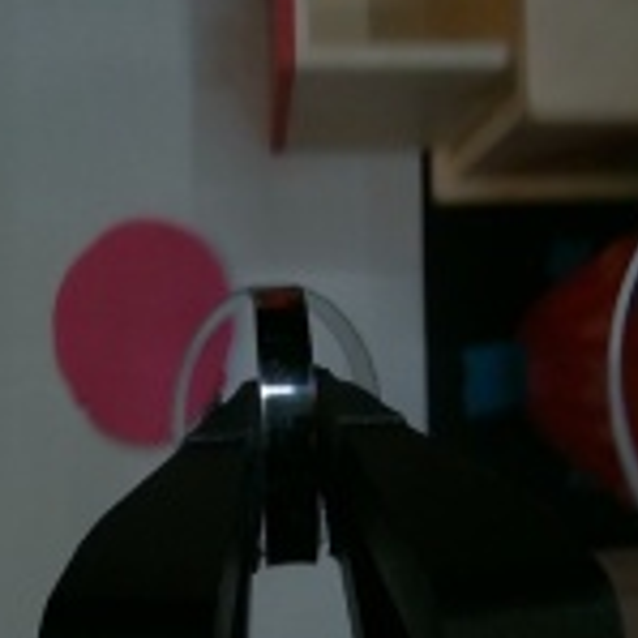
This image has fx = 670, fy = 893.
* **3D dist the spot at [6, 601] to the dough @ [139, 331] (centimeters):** 11.0
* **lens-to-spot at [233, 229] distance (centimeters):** 31.4
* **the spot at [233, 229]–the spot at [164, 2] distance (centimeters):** 8.8
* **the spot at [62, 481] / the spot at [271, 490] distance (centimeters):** 21.7
